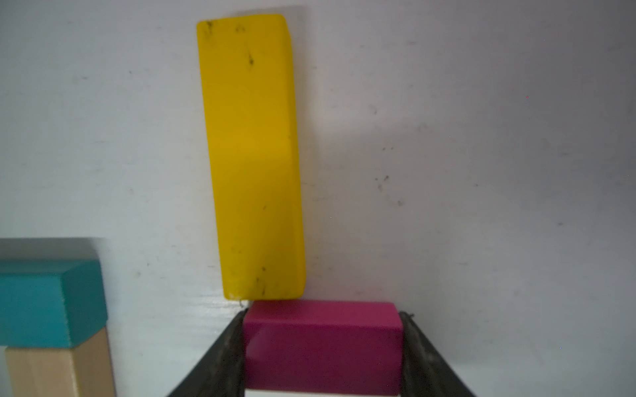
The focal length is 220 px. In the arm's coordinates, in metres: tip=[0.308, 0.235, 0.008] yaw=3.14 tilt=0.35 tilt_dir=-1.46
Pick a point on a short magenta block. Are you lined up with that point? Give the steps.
Short magenta block: at (324, 343)
Spot straight below the gripper: (329, 326)
Gap right in the image ≈ -0.002 m
Gap up in the image ≈ 0.005 m, ignoring height (the point only appears below the landing spot because of the viewpoint)
Image right, in the arm's axes = (cos(yaw), sin(yaw)) = (cos(3.14), sin(3.14)) = (-1.000, 0.002)
Image up, in the arm's axes = (-sin(yaw), cos(yaw)) = (-0.002, -1.000)
Move = gap right × image right + gap up × image up = -0.002 × (-1.000, 0.002) + 0.005 × (-0.002, -1.000) = (0.002, -0.005) m
New position = tip + move = (0.308, 0.235) + (0.002, -0.005) = (0.310, 0.230) m
Length of the move = √(0.002² + (-0.005)²) = 0.005 m
Lined up (within 0.02 m)? 0.005 < 0.02, so yes
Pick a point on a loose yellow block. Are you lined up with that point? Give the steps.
Loose yellow block: at (253, 154)
Spot straight below the gripper: (329, 326)
Gap right in the image ≈ -0.027 m
Gap up in the image ≈ 0.066 m
Image right, in the arm's axes = (cos(yaw), sin(yaw)) = (cos(3.14), sin(3.14)) = (-1.000, 0.002)
Image up, in the arm's axes = (-sin(yaw), cos(yaw)) = (-0.002, -1.000)
Move = gap right × image right + gap up × image up = -0.027 × (-1.000, 0.002) + 0.066 × (-0.002, -1.000) = (0.027, -0.066) m
New position = tip + move = (0.308, 0.235) + (0.027, -0.066) = (0.335, 0.169) m
Length of the move = √(0.027² + (-0.066)²) = 0.071 m
Lined up (within 0.02 m)? 0.071 ≥ 0.02, so no
